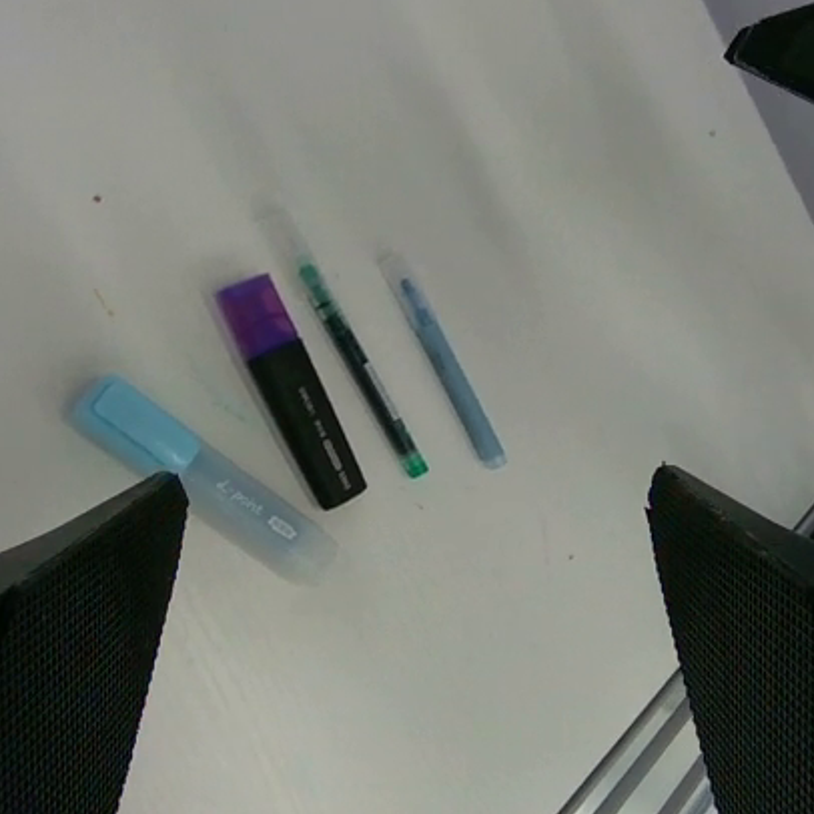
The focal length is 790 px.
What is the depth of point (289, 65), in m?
0.397
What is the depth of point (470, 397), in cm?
40.1
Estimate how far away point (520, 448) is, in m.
0.419
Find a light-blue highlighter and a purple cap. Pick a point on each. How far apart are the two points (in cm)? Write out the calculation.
Light-blue highlighter: pixel (113, 414), depth: about 29.0 cm
Purple cap: pixel (251, 303), depth: about 33.6 cm
Offset in the image plane: about 6.2 cm
Depth offset = 33.6 - 29.0 = 4.6 cm
Straight-line distance = sqrt(offset in the image plane^2 + depth offset^2) = sqrt(6.2^2 + 4.6^2) = 7.7 cm
